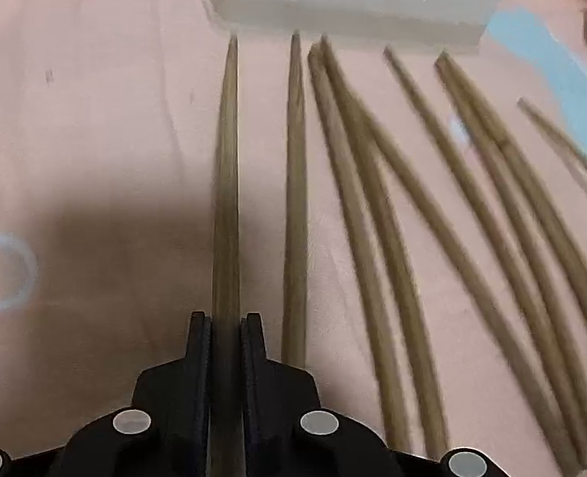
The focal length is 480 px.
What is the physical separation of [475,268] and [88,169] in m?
0.159

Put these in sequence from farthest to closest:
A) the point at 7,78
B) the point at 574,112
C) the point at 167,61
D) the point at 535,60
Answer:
1. the point at 535,60
2. the point at 574,112
3. the point at 167,61
4. the point at 7,78

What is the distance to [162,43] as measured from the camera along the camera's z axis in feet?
0.712

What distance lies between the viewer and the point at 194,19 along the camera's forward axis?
23.5cm

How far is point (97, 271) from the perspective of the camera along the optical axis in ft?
0.476

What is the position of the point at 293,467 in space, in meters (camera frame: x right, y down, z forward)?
(0.001, 0.037, 0.072)

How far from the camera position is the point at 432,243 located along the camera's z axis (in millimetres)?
192

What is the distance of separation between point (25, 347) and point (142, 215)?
0.061 meters

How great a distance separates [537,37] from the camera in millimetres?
367

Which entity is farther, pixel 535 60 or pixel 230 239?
pixel 535 60

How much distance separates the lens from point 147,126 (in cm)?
18.4

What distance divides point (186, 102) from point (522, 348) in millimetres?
174

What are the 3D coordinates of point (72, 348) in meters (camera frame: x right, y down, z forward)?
(-0.064, 0.034, 0.130)

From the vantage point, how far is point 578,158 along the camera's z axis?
27.0 cm

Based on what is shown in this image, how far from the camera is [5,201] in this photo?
14.7 centimetres

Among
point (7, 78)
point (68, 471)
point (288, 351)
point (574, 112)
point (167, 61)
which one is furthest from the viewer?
point (574, 112)

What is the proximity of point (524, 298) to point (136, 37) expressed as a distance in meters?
0.217

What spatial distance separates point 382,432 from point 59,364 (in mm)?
101

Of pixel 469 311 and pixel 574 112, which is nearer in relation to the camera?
pixel 469 311

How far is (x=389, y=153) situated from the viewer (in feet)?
0.696

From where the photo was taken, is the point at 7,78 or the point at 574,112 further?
the point at 574,112

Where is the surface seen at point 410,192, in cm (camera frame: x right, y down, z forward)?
(5.1, -1.9, 20.4)
